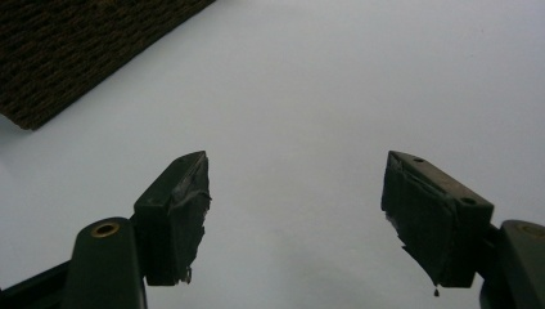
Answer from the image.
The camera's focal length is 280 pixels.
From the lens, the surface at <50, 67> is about 303 millimetres away.
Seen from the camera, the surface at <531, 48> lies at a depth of 234 millimetres.
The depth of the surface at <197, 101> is 288 millimetres.
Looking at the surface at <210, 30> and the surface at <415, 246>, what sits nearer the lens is the surface at <415, 246>.
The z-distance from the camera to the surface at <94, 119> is 308 millimetres.
